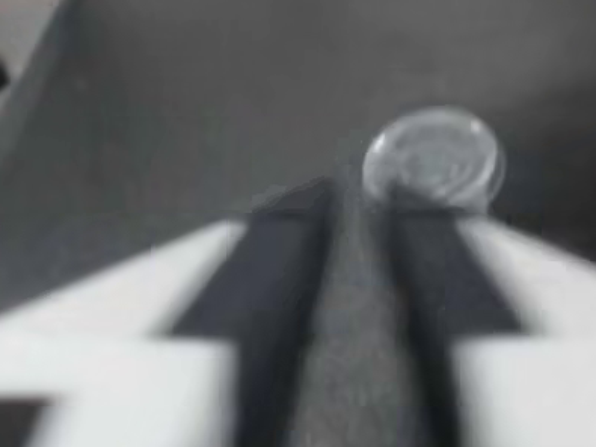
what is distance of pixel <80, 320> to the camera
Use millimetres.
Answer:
The camera is 76 millimetres from pixel <80, 320>.
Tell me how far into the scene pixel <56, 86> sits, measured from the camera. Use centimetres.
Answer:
I'd estimate 46.6 centimetres.
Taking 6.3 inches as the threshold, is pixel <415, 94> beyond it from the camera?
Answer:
yes
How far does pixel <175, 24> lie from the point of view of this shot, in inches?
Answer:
It's roughly 18.7 inches from the lens.
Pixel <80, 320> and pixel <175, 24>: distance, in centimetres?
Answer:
Straight line: 41.5 centimetres.
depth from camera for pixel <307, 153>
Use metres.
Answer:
Around 0.379 metres.
